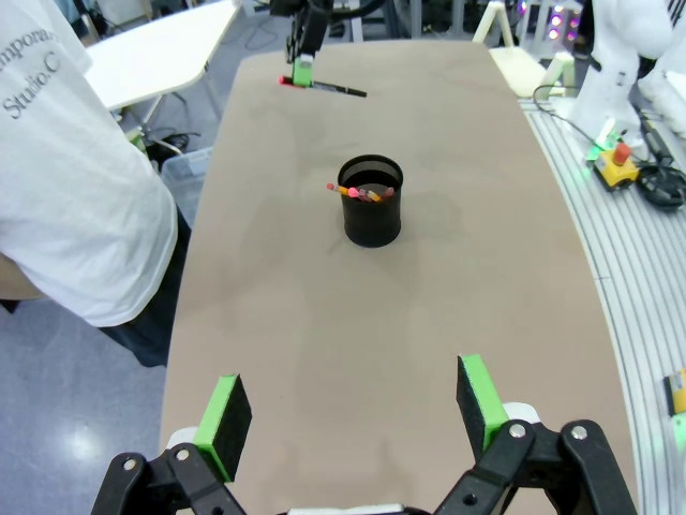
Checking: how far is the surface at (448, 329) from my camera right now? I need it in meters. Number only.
0.471
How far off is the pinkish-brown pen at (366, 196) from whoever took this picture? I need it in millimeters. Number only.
445
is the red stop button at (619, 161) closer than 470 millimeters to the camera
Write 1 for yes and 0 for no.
0
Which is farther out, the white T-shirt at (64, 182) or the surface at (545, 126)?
surface at (545, 126)
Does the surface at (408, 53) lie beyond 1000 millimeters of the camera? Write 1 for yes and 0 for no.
0
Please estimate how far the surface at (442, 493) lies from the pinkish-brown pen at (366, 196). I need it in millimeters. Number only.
351
